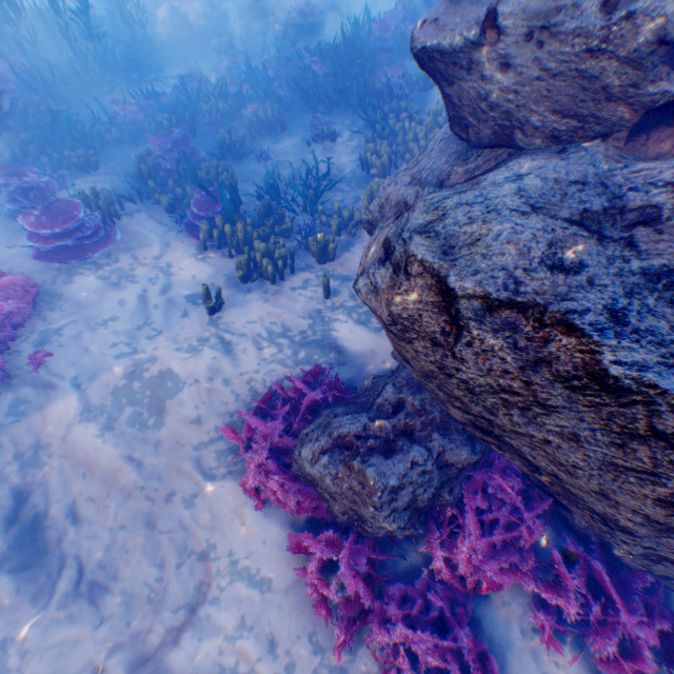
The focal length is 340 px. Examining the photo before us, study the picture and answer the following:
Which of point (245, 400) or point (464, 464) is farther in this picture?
point (245, 400)

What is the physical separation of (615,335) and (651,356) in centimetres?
22

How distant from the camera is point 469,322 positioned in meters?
2.64

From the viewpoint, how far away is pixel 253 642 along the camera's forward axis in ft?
13.1

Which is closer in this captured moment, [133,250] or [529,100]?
[529,100]

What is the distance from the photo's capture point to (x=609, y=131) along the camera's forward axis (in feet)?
10.5

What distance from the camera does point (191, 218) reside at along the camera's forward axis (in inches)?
295

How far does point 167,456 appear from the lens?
16.4 feet

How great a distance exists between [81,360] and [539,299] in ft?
22.0

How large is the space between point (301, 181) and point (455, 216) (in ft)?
22.9

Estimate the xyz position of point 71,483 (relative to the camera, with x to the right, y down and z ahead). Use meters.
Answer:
(-3.79, 2.10, 4.81)

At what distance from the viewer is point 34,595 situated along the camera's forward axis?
427 centimetres

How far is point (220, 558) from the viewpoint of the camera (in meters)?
4.42

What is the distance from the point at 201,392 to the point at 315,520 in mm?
2664

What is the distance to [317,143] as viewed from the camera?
980 cm

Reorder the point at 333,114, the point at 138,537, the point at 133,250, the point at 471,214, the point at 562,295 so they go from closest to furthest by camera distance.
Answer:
the point at 562,295 < the point at 471,214 < the point at 138,537 < the point at 133,250 < the point at 333,114

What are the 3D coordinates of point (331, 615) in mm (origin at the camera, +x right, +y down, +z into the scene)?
(-69, 3326, 4023)

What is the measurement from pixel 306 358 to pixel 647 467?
4504mm

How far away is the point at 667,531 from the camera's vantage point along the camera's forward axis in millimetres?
2551

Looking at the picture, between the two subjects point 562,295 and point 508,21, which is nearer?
point 562,295

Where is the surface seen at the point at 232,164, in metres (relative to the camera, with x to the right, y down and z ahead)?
(-3.06, -5.03, 9.84)

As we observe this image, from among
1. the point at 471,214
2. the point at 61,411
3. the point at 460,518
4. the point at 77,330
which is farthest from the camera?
the point at 77,330

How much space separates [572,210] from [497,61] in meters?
1.84
